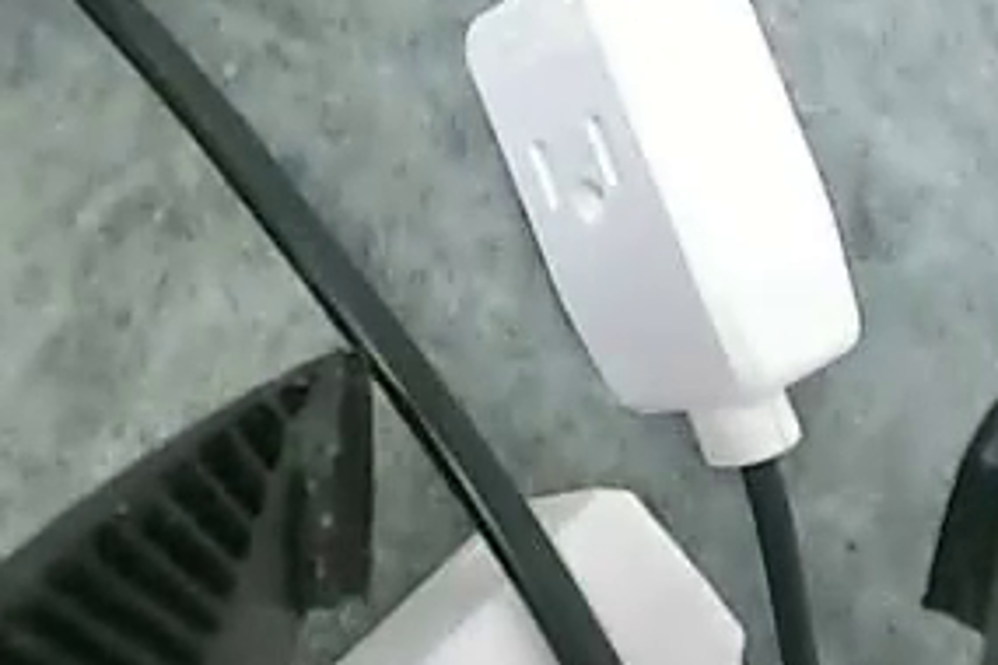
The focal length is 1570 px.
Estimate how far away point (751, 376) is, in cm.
16.1
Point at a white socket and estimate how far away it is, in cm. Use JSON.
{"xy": [667, 166], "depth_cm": 15.9}
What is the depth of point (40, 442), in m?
0.154
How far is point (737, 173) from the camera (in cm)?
16.3
